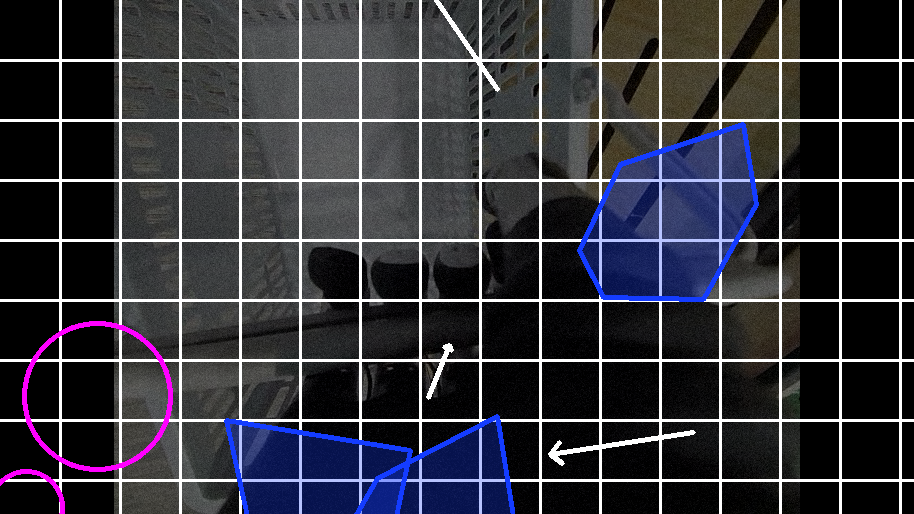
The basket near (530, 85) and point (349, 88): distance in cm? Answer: 19.3 centimeters
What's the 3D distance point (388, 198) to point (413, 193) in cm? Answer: 2.7 centimeters
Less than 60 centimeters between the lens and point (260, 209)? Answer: yes
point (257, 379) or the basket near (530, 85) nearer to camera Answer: point (257, 379)
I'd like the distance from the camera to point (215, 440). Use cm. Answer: 19.1 centimeters
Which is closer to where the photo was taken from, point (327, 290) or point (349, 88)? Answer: point (327, 290)
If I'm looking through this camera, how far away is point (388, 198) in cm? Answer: 34.7 centimeters
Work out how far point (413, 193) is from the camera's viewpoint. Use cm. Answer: 35.1 centimeters
